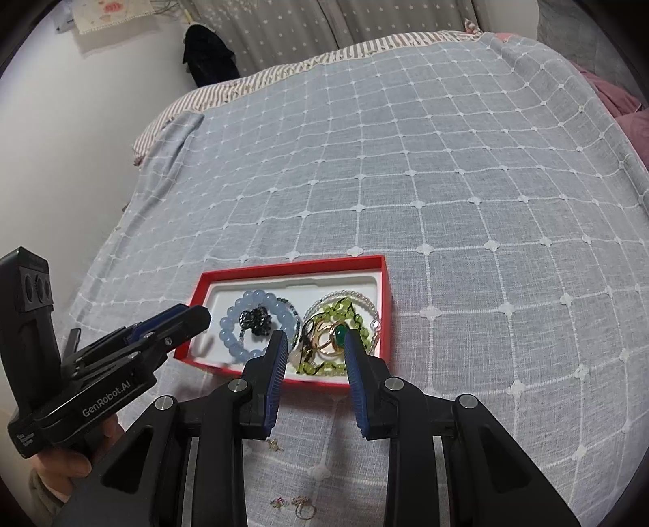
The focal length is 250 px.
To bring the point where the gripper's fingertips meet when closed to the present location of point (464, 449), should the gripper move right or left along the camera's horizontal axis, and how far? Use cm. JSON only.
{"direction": "right", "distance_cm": 4.0}

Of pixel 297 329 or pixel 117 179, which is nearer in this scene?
pixel 297 329

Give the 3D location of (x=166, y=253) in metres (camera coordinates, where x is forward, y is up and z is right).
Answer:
(0.418, 0.039, -0.292)

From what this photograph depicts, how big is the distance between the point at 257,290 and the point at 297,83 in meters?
0.737

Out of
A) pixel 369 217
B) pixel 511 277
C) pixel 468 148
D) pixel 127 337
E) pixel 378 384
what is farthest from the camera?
pixel 468 148

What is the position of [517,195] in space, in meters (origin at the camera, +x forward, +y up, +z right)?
(0.221, 0.096, 0.245)

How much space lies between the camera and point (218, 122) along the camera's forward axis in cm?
71.8

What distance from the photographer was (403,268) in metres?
0.230

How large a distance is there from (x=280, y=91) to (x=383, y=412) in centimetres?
87.0

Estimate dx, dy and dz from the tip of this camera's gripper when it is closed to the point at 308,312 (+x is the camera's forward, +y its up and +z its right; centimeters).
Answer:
(6.3, 0.6, -0.9)

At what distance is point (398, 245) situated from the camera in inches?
9.77

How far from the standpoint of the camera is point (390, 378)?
0.080 m

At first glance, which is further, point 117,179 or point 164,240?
point 117,179

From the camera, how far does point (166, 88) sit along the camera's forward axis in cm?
151.3

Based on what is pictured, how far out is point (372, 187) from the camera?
0.318 m

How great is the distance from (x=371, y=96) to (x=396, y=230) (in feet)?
1.462

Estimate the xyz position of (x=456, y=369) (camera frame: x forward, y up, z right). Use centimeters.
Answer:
(15.8, -7.2, 10.6)

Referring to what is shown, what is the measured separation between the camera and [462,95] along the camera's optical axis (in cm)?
36.9

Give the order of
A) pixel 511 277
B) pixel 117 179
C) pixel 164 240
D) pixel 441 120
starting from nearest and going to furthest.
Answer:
pixel 511 277 < pixel 441 120 < pixel 164 240 < pixel 117 179

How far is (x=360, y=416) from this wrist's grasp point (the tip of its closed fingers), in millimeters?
59

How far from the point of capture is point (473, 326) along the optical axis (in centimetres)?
17.1

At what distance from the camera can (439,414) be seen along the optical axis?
0.064m

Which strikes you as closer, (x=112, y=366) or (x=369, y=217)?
(x=112, y=366)

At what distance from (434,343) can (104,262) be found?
798 mm

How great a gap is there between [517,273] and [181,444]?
0.870ft

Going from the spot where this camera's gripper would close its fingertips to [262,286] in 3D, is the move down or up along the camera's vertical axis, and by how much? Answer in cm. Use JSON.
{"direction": "up", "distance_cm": 2.5}

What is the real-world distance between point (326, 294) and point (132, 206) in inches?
34.51
